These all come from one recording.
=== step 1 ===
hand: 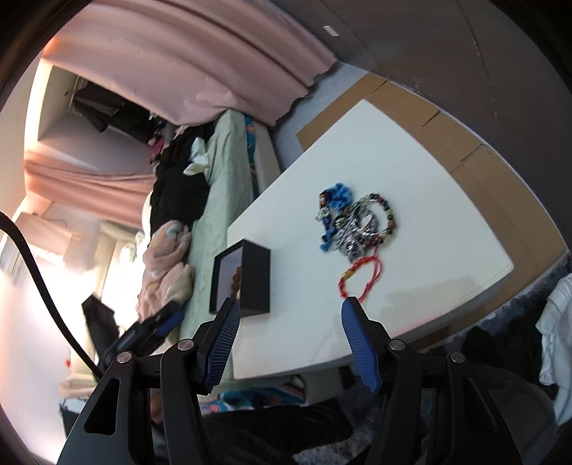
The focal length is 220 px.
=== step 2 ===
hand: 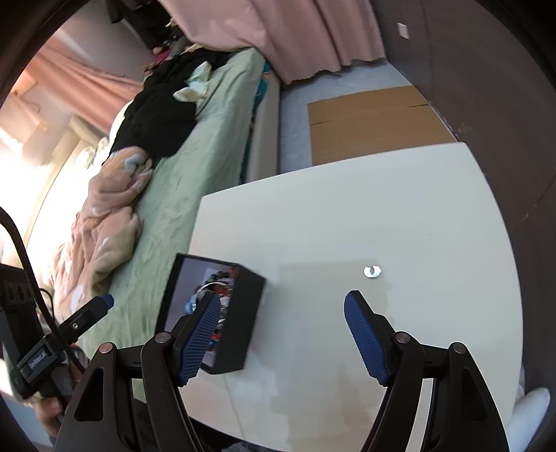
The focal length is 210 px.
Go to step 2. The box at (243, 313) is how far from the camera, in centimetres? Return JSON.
{"value_cm": 21.0}
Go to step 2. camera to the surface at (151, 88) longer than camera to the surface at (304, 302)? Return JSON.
{"value": true}
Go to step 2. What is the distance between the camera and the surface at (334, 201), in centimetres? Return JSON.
{"value_cm": 25.1}
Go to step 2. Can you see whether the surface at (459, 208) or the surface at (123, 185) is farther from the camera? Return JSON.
{"value": "surface at (123, 185)"}
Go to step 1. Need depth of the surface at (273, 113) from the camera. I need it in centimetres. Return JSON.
{"value_cm": 141.4}
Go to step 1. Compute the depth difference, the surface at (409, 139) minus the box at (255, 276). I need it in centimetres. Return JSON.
{"value_cm": -11.1}
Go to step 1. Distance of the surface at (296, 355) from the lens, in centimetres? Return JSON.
{"value_cm": 26.8}
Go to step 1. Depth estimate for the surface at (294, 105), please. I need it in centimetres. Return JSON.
{"value_cm": 152.1}
